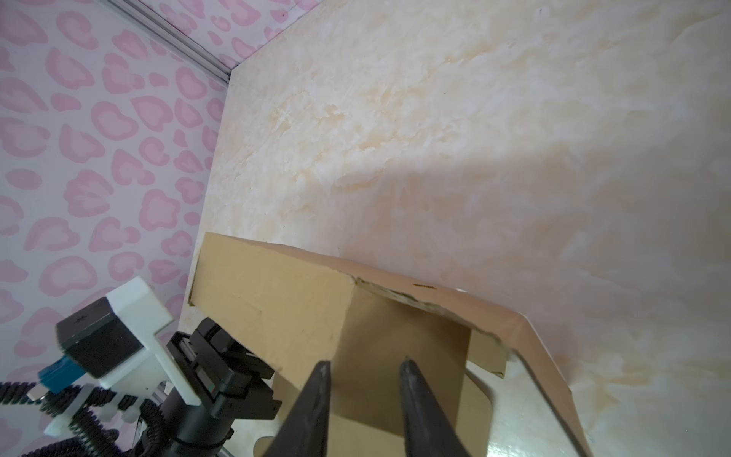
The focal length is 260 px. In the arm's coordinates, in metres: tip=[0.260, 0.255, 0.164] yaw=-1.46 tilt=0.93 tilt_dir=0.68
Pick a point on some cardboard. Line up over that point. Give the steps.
Cardboard: at (305, 307)
Spot straight below the gripper: (364, 375)
Error right in the image ≈ -0.031 m
Error up in the image ≈ 0.023 m
Image right, in the arm's axes = (cos(yaw), sin(yaw)) = (cos(-1.46), sin(-1.46)) = (0.111, -0.994)
Image up, in the arm's axes = (-sin(yaw), cos(yaw)) = (0.994, 0.111)
Move = error right × image right + error up × image up = -0.031 × (0.111, -0.994) + 0.023 × (0.994, 0.111) = (0.019, 0.033) m
Target = tip + move = (0.260, 0.255) + (0.019, 0.033) = (0.279, 0.288) m
Length of the move = √(0.019² + 0.033²) = 0.038 m
Lined up before moving (within 0.02 m)? 0.038 ≥ 0.02, so no
